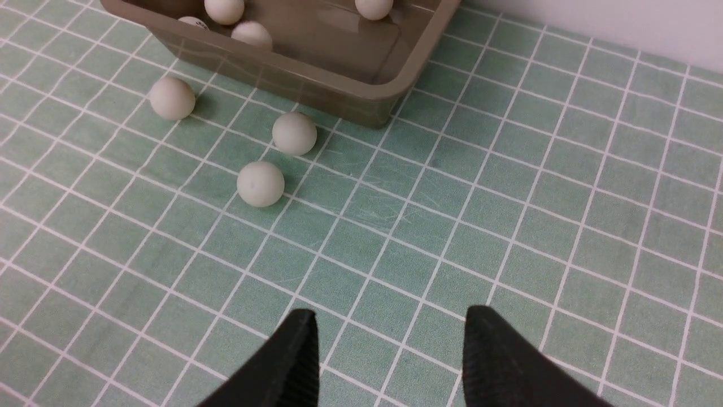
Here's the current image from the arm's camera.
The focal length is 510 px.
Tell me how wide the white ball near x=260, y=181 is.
39 mm.
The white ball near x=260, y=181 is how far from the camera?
428 mm.
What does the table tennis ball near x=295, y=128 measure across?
40 mm.
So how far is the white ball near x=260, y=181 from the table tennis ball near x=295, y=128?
60 mm.
